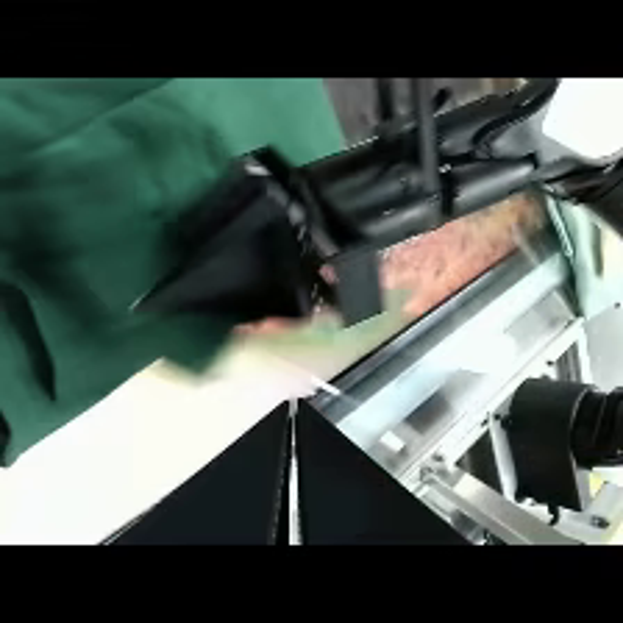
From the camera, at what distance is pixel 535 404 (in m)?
0.721

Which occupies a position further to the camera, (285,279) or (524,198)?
(524,198)

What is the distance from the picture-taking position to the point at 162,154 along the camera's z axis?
0.433 m

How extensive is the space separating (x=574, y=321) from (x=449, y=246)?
27.8 centimetres

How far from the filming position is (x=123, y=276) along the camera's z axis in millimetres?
427

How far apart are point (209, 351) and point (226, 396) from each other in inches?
1.50

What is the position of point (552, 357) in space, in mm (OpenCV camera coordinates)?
(318, 42, 812)

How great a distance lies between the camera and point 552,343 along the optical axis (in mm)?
820

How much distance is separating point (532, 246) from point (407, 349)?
0.263m

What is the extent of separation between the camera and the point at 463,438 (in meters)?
0.687

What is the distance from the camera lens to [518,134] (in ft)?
1.041

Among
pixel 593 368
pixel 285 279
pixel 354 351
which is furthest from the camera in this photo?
pixel 593 368

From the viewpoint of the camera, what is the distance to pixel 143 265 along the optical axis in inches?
17.13

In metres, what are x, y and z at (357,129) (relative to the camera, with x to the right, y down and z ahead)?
(0.057, -0.165, 0.570)

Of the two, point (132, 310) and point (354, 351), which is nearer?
point (132, 310)

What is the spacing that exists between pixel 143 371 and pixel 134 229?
96 mm

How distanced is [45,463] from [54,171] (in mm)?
178

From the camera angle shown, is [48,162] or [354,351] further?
[354,351]

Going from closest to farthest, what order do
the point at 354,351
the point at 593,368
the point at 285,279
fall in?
the point at 285,279 → the point at 354,351 → the point at 593,368

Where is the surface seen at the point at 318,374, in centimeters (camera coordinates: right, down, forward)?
(2.4, 4.4, 56.9)

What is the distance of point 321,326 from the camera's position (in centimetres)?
57.1

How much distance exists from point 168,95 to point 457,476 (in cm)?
42.2

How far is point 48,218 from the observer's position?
39.1 centimetres
